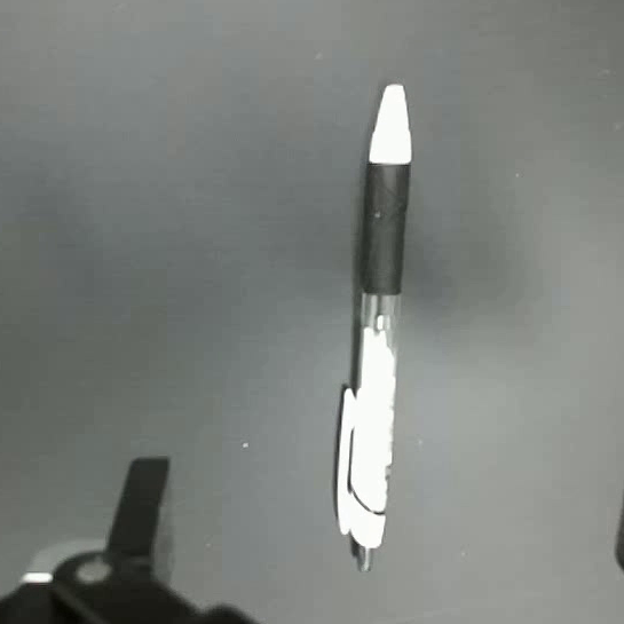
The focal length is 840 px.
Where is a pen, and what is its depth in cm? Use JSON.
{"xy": [364, 435], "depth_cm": 24.6}
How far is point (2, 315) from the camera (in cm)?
24.1
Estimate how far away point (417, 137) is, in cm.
22.7
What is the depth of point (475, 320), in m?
0.24
